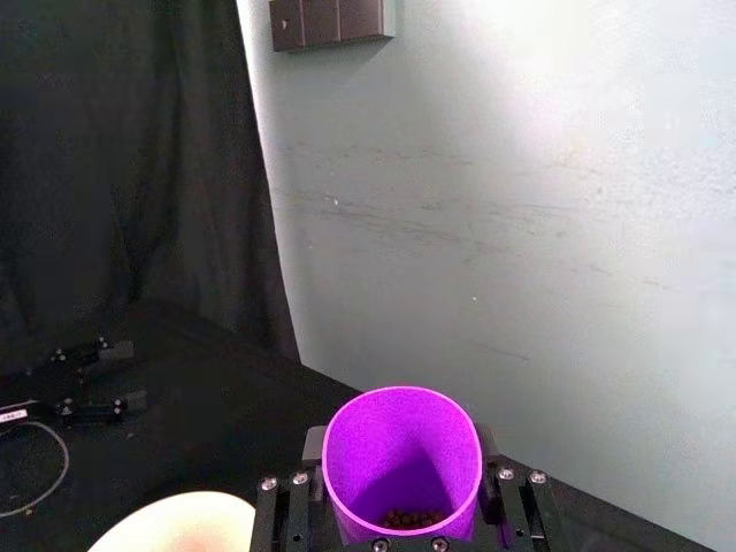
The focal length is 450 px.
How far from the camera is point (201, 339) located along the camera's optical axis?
29.99 inches

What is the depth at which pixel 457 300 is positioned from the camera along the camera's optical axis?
0.828 m

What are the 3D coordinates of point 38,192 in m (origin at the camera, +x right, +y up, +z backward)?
(-0.571, 0.146, -0.779)

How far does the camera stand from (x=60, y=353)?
0.468 m

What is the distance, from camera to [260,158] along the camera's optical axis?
92.4cm

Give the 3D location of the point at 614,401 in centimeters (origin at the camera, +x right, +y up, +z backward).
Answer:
(38.8, -19.7, -70.6)

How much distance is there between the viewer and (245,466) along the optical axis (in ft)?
1.641

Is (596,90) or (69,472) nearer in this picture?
(69,472)

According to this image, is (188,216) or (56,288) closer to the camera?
(56,288)

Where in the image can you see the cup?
(400, 465)

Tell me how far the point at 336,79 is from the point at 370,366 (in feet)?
1.996

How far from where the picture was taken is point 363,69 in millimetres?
807

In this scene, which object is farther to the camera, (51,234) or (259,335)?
(259,335)

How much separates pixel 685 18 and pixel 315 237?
0.721 meters

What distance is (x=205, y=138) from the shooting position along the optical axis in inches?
36.56

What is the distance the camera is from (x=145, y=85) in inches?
33.44

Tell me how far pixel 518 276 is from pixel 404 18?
18.09 inches

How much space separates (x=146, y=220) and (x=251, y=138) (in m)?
0.269
